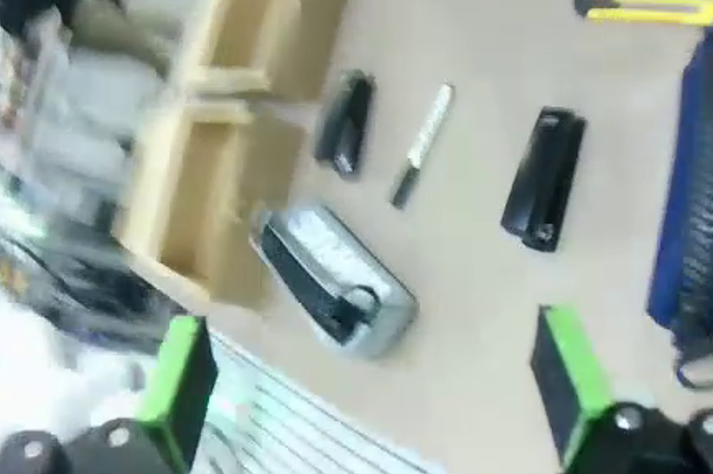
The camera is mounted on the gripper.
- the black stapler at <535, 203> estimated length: 11.7 centimeters.
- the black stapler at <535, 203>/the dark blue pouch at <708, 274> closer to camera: The dark blue pouch.
